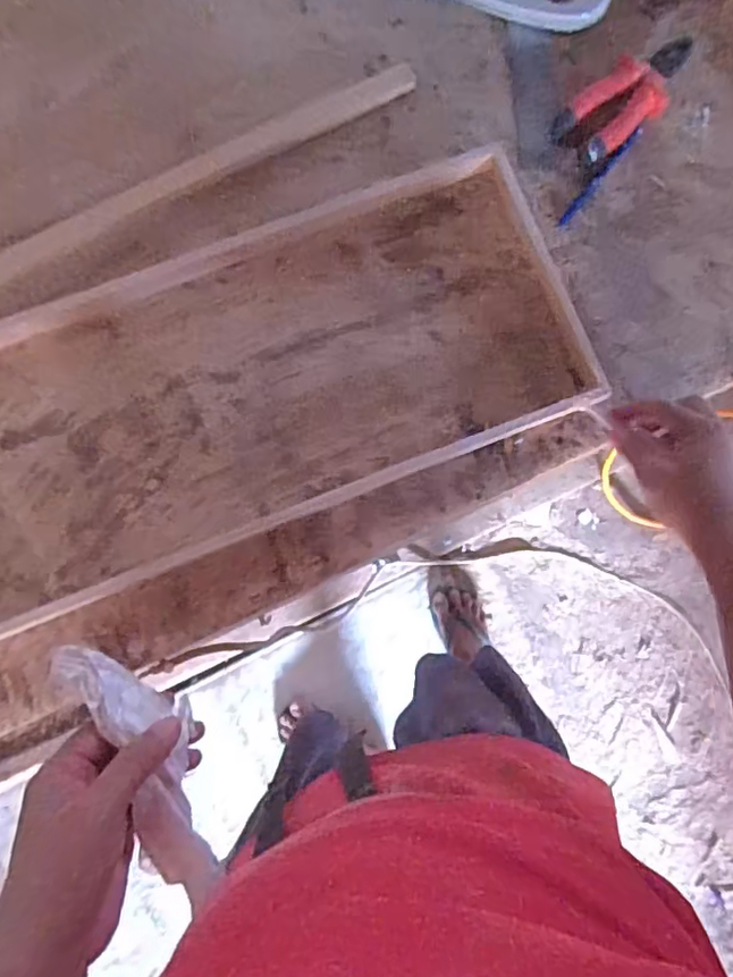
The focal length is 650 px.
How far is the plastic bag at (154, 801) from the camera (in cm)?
42.2
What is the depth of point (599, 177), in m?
0.611
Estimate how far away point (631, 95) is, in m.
0.596
